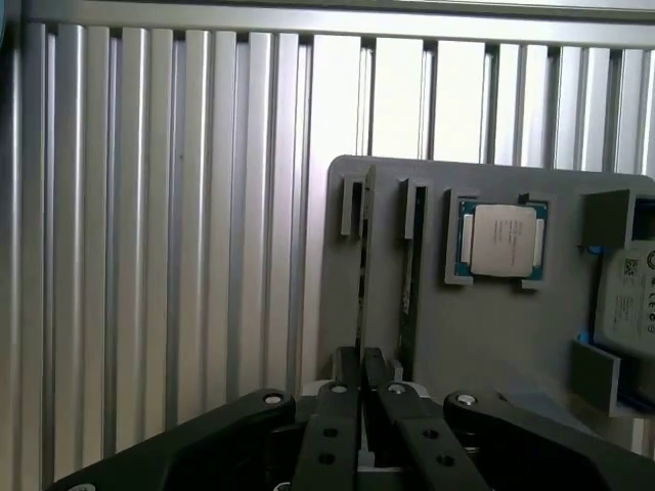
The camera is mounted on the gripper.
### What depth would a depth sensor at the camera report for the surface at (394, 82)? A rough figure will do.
Somewhere near 26cm.

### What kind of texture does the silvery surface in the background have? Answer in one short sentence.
It has long parallel ridges and grooves.

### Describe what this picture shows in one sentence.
A black robotic gripper reaches over a grey plate with raised holders that carry computer parts, set on a ridged metallic surface.

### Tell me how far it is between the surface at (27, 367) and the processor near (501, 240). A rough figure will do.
Around 31cm.

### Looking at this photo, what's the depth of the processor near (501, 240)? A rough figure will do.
Maybe 24cm.

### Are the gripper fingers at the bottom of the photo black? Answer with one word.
Yes

